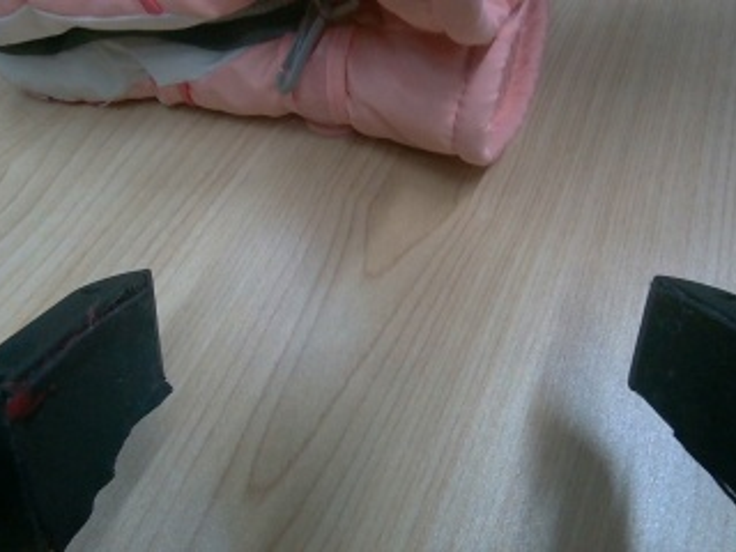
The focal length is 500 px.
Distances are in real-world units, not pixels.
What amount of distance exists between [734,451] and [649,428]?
3.7cm

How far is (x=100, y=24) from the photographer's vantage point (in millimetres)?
142

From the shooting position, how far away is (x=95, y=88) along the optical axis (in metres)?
0.170

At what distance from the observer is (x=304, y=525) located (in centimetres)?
10.0

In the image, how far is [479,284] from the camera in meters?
0.129

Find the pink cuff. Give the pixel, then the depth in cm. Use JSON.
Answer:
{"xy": [323, 70], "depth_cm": 14.0}

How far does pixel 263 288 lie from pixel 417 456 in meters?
0.058

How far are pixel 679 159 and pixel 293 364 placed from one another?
12.6cm

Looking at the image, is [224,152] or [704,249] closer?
[704,249]

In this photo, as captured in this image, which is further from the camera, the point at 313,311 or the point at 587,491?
the point at 313,311

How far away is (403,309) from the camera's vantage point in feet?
0.415

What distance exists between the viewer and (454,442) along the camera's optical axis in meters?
0.108

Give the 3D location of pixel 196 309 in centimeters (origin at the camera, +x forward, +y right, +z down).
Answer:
(12.9, -4.5, 0.9)

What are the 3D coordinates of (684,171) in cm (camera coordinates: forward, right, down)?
(14.7, 9.1, -3.0)

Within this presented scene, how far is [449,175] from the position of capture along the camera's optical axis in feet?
0.494

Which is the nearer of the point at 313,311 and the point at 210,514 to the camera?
the point at 210,514

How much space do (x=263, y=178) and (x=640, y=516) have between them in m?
0.128

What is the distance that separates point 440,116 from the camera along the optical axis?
0.434 feet
